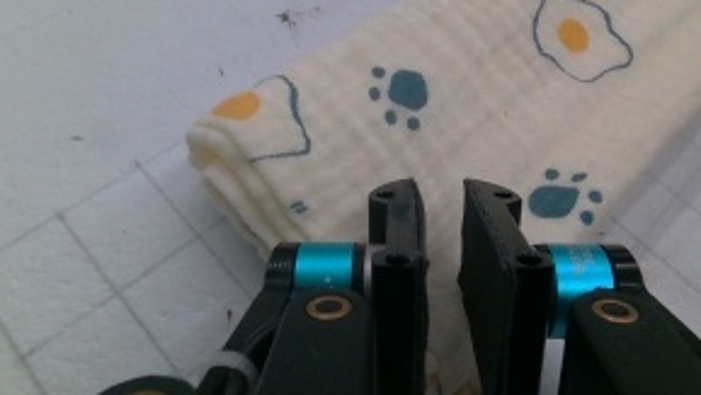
(1) How far away does the cloth at (457,93) sit from the point where this was shot?
Solution: Around 12.2 cm
(2) What's the range from the camera to point (158,207)?
Solution: Around 12.4 cm
(3) Depth reading at point (115,81)?
Solution: Around 14.1 cm
(4) camera to point (481,146) longer than camera to point (294,333)?
Solution: Yep
(5) Work out how far point (83,187) is from the camera's viewpoint.
Solution: Around 12.5 cm
(6) Quick one: depth of point (687,216)?
Solution: Around 13.1 cm
(7) Range to point (44,202)?
Solution: Around 12.3 cm
(8) Work out how far point (83,187) is from the cloth at (457,93).
Solution: Around 8.9 cm
